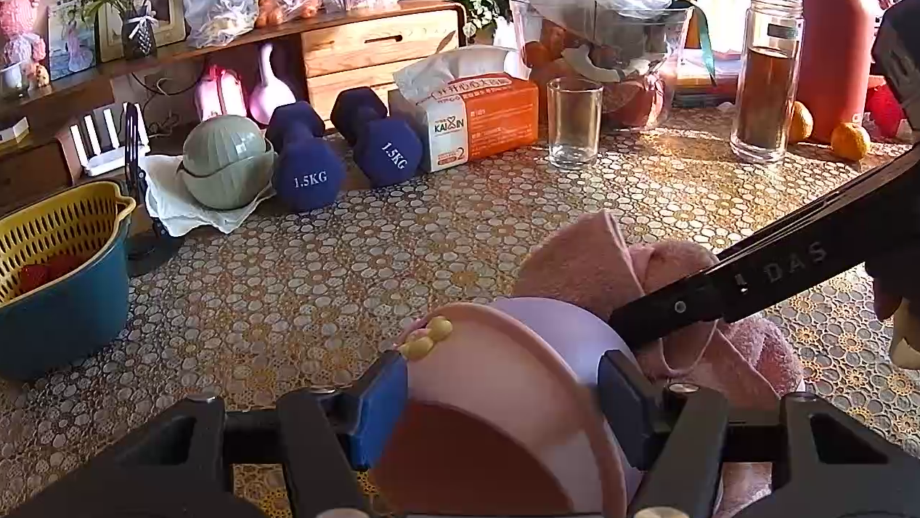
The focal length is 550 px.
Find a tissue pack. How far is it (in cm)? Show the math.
Location: (478, 116)
Edges: (459, 78), (474, 160)
Size in the image = sqrt((474 - 459)**2 + (160 - 78)**2) = 83 px
True size ~ 8.2 cm
Depth = focal length * true size / size in the image = 550 * 8.2 / 83 = 54.3 cm
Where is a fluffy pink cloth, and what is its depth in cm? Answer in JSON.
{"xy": [587, 267], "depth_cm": 21.1}
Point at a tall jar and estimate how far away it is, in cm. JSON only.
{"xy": [772, 38], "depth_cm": 46.3}
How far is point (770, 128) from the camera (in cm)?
51.1
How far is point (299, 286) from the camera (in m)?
0.368
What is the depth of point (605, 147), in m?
0.565
